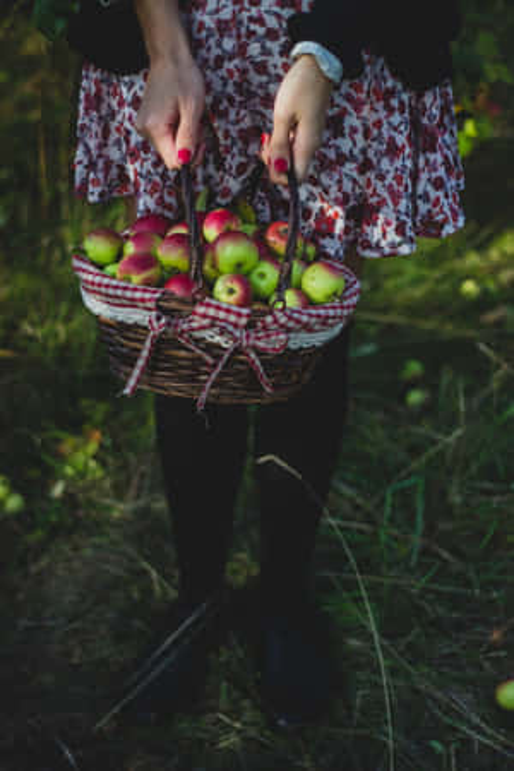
> Which of the apple @ column 281, row 240 and the wicker basket @ column 211, row 331 is at the front, depth-wise?
the wicker basket
> Next, the distance between the wicker basket @ column 211, row 331 and the apple @ column 281, row 240.
25 centimeters
> Could you estimate how far the pile of apple @ column 223, row 261 is from the camera?
127 centimeters
> Give me the longest visible dimension of the red gingham fabric @ column 213, row 321.
32 centimeters
> Quick question, how long is the apple @ column 281, row 240?
8 centimeters
> how long is the pile of apple @ column 223, row 261 actually, not in the image
36 centimeters
